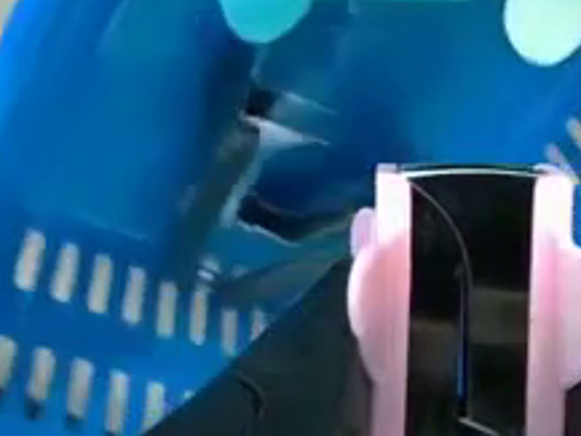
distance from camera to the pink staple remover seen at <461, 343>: 83 mm
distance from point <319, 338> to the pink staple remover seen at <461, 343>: 14 mm
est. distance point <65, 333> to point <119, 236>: 21 mm
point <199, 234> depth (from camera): 170 mm
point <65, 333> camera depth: 165 mm
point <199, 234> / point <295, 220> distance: 19 mm
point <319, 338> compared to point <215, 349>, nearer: point <319, 338>
